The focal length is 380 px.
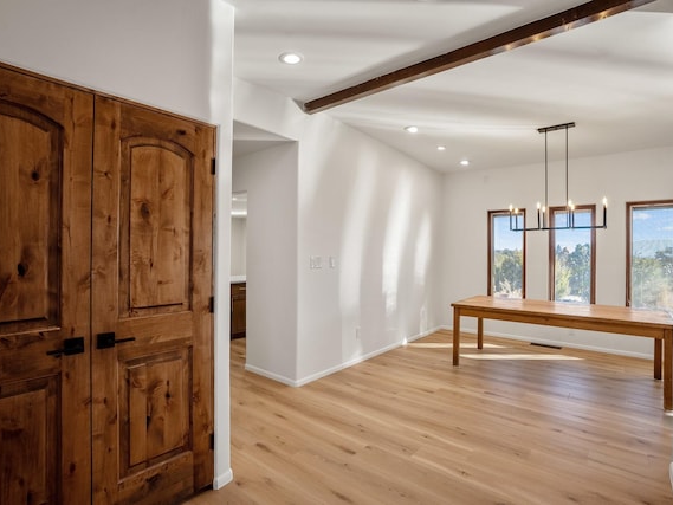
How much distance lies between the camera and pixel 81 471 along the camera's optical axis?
1.72 m

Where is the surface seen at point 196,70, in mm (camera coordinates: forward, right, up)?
(2142, -792, 1030)

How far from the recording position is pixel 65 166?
165cm

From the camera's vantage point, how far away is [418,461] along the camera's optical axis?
2567 millimetres

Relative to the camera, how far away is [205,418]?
2200mm

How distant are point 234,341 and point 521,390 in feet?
12.6

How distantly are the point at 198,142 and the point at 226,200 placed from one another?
1.20 feet

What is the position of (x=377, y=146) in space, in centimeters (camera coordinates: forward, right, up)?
(508, 54, 140)

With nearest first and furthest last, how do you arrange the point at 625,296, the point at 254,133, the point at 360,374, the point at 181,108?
the point at 181,108, the point at 254,133, the point at 360,374, the point at 625,296

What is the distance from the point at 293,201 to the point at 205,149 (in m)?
1.77

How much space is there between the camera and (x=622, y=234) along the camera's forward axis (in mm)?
5418

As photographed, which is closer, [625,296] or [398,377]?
[398,377]

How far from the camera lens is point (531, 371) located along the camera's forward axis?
451 cm

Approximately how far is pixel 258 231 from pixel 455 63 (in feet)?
8.28

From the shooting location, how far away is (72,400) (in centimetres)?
169

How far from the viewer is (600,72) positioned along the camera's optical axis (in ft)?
10.1

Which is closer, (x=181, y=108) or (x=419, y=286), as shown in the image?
(x=181, y=108)

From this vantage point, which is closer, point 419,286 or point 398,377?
point 398,377

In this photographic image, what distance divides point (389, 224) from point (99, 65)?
4.05 metres

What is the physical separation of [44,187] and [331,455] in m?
2.30

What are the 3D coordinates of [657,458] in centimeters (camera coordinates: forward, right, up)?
(267, 216, -139)

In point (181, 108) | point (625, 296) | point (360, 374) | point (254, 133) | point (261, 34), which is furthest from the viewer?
point (625, 296)

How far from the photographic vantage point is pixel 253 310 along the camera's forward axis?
4.32m
